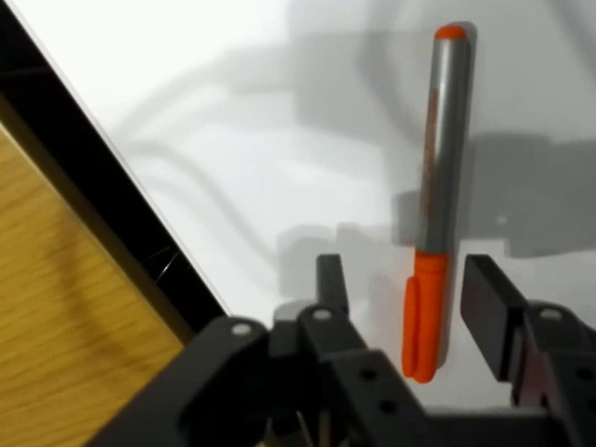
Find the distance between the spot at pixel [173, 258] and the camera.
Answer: 23.2 centimetres
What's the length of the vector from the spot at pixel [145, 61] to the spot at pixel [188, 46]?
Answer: 1.8 centimetres
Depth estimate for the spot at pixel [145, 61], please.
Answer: 19.3 centimetres
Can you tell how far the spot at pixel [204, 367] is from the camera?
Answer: 10.4 centimetres
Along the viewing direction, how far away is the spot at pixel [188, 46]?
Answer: 18.8 centimetres
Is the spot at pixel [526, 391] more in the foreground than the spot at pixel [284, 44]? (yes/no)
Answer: yes
